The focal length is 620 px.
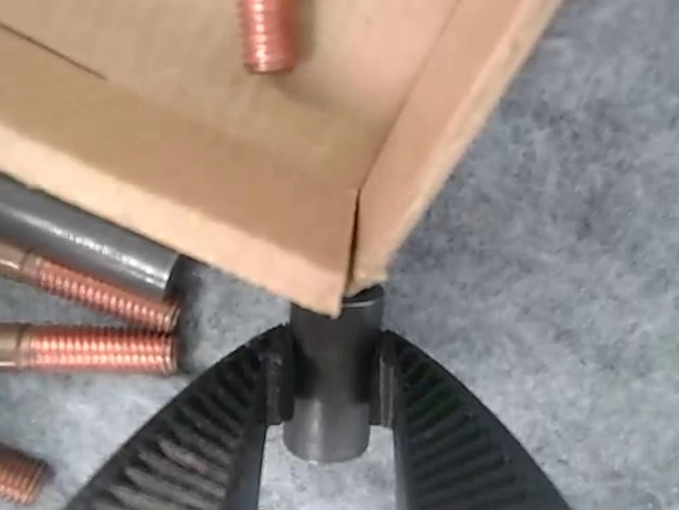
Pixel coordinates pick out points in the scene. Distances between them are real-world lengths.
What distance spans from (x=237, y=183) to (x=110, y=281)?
0.128 ft

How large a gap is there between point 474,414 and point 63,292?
84 mm

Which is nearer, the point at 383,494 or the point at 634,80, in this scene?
the point at 634,80

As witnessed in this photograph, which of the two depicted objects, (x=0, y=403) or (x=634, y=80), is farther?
(x=0, y=403)

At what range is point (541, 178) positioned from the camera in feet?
0.406

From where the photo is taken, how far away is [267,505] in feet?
0.489

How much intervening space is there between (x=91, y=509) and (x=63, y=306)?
0.213 ft

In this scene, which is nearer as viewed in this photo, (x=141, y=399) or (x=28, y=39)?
(x=28, y=39)

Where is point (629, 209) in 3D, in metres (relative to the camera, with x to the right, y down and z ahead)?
(0.059, -0.009, 0.125)

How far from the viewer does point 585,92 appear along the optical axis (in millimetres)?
118

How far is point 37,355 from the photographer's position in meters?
0.129

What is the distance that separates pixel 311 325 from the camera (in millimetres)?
117

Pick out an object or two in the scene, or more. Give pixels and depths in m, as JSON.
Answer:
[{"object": "held sleeve", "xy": [331, 403], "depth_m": 0.121}]

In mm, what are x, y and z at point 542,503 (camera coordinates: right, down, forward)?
(27, 33, 84)

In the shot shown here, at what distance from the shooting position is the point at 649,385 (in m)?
0.137

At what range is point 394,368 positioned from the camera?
0.115m

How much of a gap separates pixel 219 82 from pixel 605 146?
7.6 centimetres

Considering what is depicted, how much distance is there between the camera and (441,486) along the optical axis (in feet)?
0.295
